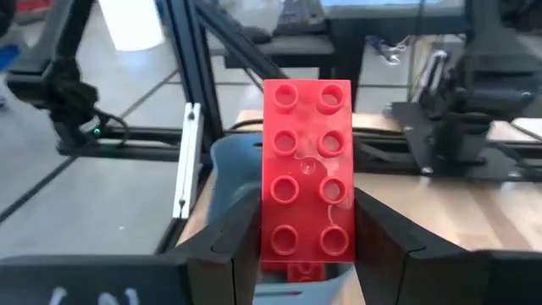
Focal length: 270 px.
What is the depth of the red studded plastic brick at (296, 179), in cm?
9.5
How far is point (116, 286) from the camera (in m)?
0.036
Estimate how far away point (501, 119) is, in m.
0.329
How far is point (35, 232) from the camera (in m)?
1.438
